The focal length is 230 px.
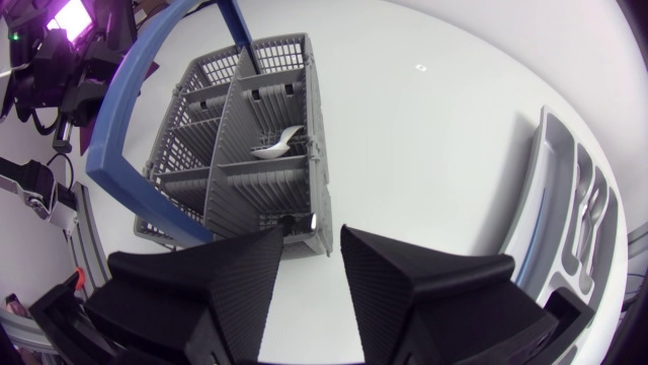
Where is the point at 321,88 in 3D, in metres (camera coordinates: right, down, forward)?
(0.010, -0.128, 0.342)

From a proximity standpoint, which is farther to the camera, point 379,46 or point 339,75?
point 379,46

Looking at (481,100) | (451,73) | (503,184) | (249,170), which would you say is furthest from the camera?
(451,73)

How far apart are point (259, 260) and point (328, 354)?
0.636 ft

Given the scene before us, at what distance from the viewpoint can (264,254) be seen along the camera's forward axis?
0.07 metres

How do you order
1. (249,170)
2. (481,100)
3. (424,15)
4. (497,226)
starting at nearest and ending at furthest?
(249,170)
(497,226)
(481,100)
(424,15)

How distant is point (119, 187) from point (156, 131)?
0.38 metres

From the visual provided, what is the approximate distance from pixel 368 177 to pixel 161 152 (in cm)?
22.6

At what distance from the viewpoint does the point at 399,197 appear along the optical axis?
249 millimetres

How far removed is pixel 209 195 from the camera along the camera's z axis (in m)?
0.15

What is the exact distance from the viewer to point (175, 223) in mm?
96

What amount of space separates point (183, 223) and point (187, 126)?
0.432ft

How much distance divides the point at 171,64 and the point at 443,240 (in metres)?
0.68

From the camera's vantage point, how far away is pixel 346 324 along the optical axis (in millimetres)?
193

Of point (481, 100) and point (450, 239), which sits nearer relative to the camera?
point (450, 239)

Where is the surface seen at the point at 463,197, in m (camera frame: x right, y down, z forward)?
(0.180, 0.032, 0.237)

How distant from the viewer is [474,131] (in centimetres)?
27.6

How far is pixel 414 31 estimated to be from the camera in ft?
1.34

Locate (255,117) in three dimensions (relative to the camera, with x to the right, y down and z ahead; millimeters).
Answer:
(-67, -61, 250)

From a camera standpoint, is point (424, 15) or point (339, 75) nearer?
point (339, 75)

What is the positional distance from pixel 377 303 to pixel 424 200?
0.692 feet

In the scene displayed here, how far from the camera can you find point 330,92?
336mm

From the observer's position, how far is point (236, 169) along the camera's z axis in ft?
0.57
